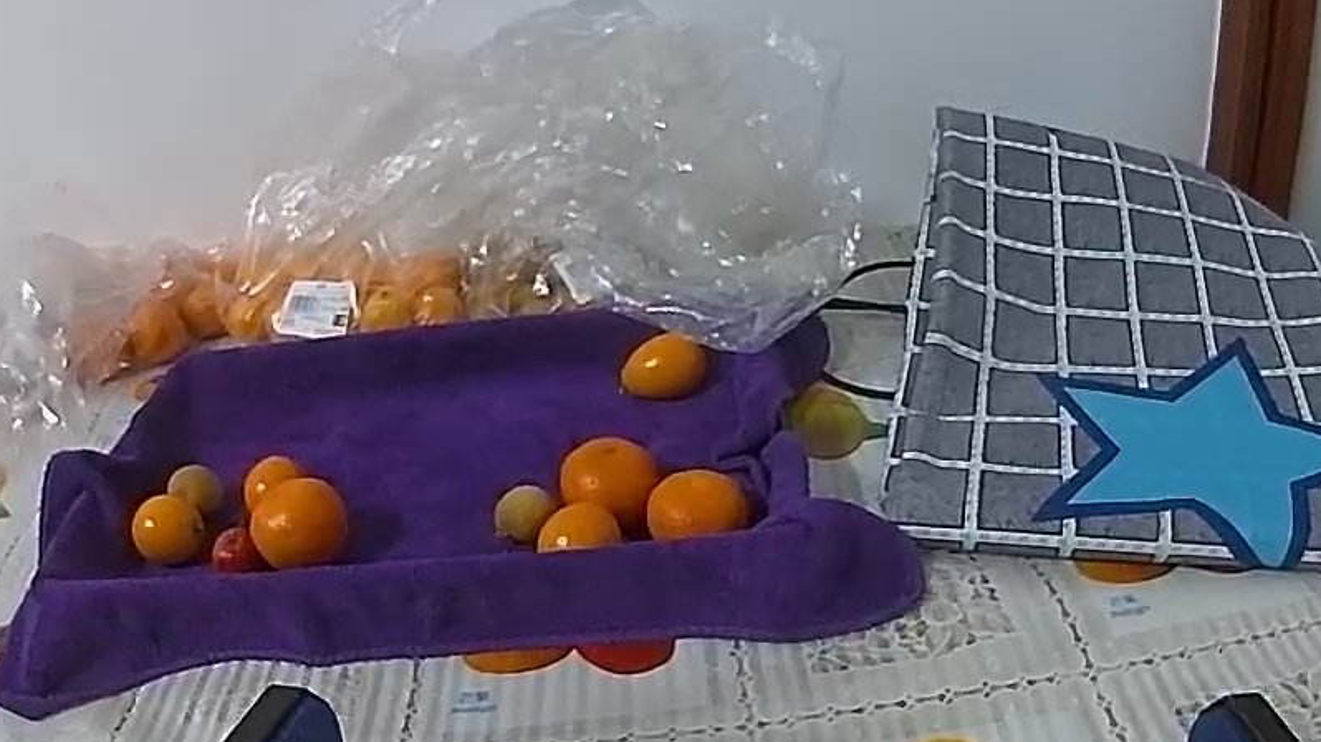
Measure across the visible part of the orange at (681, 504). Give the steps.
Physical size ~ 4.0 cm
Edge pixels: (646, 508), (746, 497)
Size in the image = sqrt((746 - 646)**2 + (508 - 497)**2) = 101 px
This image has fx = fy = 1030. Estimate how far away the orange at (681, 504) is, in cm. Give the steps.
Distance from the camera = focal length * physical size / size in the image = 1030 * 4.0 / 101 = 40.8 cm
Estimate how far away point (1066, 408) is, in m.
0.46
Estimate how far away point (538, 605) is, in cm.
37.0
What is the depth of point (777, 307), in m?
0.51
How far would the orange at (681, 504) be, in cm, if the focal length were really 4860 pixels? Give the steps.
Distance from the camera = focal length * physical size / size in the image = 4860 * 4.0 / 101 = 192.5 cm
